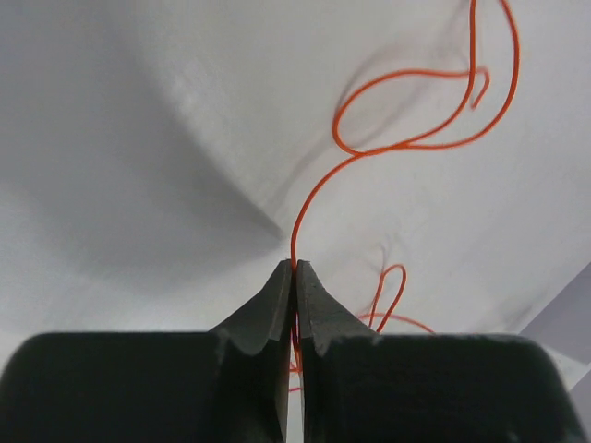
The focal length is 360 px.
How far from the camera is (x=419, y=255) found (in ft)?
0.76

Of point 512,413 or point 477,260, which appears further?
point 477,260

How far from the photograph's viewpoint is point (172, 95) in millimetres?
99

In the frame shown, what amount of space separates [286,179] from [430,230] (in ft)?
0.41

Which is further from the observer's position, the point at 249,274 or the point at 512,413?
the point at 249,274

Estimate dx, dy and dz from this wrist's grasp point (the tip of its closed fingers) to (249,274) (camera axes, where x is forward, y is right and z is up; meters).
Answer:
(0.007, -0.013, -0.002)

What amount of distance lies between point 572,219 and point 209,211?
0.43 m

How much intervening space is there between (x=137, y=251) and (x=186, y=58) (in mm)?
63

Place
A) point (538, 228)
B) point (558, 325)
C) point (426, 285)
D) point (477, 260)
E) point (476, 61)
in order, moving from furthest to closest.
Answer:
point (558, 325)
point (538, 228)
point (477, 260)
point (426, 285)
point (476, 61)

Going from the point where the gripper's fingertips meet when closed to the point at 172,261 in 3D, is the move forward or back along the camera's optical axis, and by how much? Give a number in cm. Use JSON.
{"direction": "back", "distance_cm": 1.9}

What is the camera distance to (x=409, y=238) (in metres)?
0.21

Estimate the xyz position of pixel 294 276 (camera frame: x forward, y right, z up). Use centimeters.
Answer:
(14.1, 0.4, -1.8)

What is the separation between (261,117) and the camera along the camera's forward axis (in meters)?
0.12

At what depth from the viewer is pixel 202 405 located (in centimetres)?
3.3

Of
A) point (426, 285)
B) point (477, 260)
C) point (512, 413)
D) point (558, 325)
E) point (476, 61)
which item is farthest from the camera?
point (558, 325)

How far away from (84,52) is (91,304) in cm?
7.9

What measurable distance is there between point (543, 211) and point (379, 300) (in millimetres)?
200

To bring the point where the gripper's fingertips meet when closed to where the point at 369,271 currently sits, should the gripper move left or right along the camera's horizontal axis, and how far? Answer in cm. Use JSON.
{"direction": "right", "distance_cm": 5.1}

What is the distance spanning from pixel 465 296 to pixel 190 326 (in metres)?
0.28

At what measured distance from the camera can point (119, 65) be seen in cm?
8.9

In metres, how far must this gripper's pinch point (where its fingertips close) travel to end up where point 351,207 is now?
0.05

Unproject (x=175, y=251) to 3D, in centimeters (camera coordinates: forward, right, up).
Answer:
(12.9, -3.8, -0.7)

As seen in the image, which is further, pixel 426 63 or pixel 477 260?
pixel 477 260

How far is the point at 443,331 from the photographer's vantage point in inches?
14.12

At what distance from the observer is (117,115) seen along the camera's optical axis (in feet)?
0.31

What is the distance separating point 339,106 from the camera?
5.15 inches

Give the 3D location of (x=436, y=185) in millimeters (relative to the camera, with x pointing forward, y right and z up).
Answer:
(196, 83, 25)
